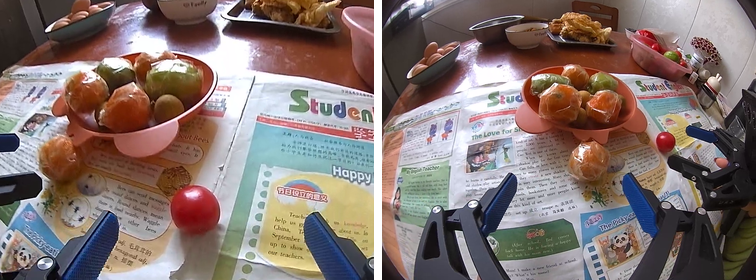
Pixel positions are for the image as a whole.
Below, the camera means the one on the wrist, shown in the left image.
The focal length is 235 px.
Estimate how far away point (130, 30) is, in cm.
40.1
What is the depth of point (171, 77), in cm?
18.4
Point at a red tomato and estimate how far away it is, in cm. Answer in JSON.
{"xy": [195, 209], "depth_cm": 12.1}
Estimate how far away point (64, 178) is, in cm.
15.9
